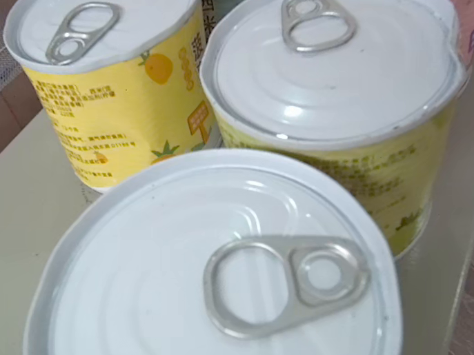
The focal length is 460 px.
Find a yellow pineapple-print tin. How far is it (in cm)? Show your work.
Position in the image: (105, 27)
Edge pixels: (39, 96), (203, 30)
Size in the image = √((203 − 39)² + (96 − 30)²) = 177 px
Physical size ≈ 6.2 cm
Distance from the camera = focal length × physical size / size in the image = 460 × 6.2 / 177 = 16.1 cm
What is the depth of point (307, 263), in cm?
8.6
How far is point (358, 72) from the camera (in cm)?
12.7
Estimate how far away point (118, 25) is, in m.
0.164
